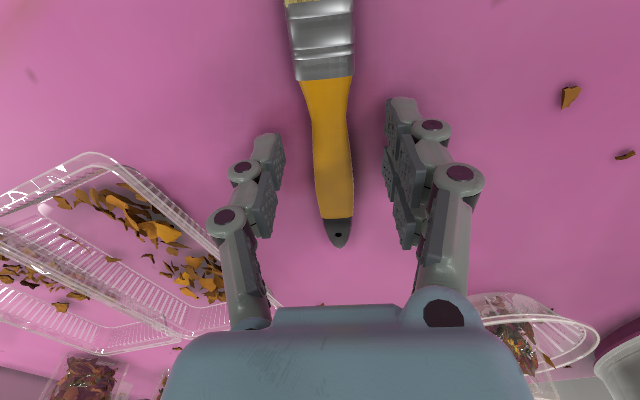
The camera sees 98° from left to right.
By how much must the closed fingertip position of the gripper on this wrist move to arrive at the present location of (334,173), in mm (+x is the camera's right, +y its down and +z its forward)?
(2, 10, 18)

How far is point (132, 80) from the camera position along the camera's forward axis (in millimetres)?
138

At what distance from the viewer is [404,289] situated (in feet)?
0.894

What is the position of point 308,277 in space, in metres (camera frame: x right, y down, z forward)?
(-0.011, 0.072, 0.260)

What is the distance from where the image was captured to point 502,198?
188 millimetres

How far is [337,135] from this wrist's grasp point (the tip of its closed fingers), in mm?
9

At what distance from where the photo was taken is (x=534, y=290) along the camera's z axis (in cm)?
27.0

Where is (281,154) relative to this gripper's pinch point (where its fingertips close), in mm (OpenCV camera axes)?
(-27, 1, 4)

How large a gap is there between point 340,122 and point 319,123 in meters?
0.011

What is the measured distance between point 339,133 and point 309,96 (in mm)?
24

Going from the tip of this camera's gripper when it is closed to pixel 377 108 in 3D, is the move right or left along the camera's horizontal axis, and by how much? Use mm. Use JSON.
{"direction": "right", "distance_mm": 23}

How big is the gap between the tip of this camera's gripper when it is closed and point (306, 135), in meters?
0.023

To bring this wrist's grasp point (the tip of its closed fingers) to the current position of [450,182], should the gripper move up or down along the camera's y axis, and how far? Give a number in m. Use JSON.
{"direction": "down", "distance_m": 0.020}

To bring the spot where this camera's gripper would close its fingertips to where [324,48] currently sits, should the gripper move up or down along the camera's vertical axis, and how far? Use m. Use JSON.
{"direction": "up", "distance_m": 0.038}

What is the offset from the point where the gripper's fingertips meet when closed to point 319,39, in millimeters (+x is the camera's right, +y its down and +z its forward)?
(-7, -41, -29)

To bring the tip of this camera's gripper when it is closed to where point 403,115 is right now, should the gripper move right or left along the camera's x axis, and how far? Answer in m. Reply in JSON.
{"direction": "right", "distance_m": 0.028}

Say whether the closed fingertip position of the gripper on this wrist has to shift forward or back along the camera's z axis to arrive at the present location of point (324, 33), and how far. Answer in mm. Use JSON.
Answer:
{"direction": "back", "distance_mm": 31}

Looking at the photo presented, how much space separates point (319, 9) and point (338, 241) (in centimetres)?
14.5

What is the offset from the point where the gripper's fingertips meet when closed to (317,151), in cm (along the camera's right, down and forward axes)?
(-0.8, -0.2, 0.9)

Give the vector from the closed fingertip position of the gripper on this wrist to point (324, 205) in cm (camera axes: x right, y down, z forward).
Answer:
(-0.4, 2.8, 3.7)
